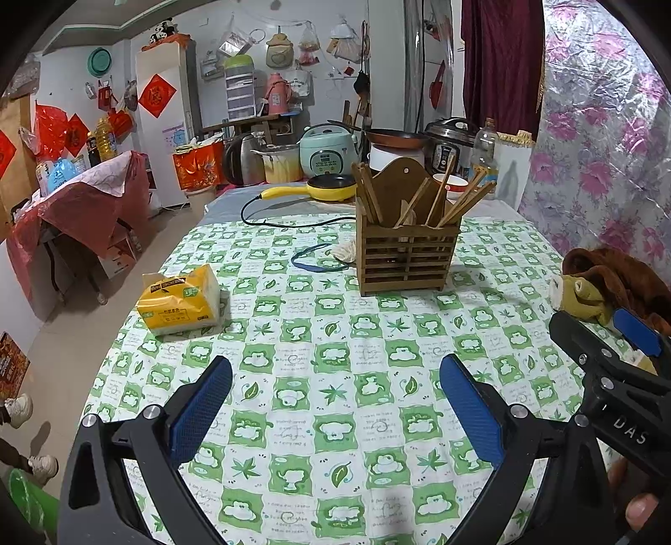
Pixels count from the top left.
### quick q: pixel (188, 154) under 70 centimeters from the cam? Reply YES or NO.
NO

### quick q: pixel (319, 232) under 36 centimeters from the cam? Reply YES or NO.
NO

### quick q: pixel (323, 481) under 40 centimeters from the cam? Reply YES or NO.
YES

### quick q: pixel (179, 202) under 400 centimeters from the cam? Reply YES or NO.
YES

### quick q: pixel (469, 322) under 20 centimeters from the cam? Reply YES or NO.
NO

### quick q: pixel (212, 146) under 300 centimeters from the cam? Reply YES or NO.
YES

